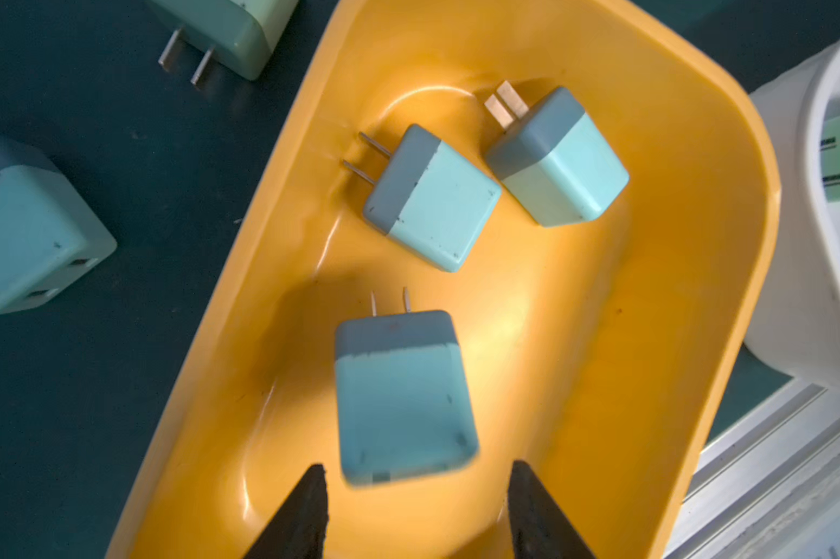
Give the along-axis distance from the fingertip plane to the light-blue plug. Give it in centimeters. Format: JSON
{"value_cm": 1.3}
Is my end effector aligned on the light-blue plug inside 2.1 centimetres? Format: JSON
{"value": true}
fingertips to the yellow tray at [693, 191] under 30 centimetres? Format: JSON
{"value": true}
